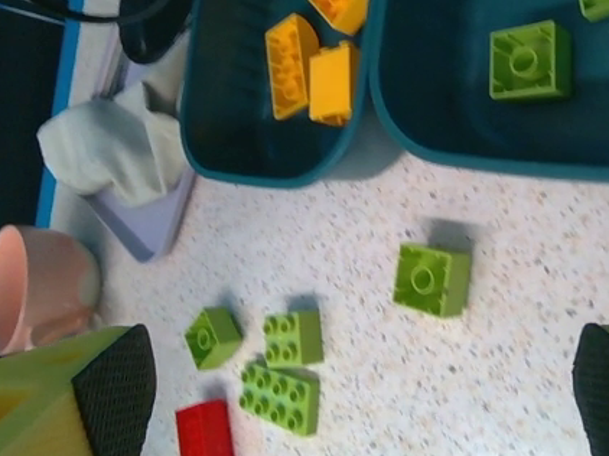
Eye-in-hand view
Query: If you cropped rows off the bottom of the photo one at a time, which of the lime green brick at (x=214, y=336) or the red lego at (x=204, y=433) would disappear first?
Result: the red lego
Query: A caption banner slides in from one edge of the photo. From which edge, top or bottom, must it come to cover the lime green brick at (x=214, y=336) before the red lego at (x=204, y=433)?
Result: top
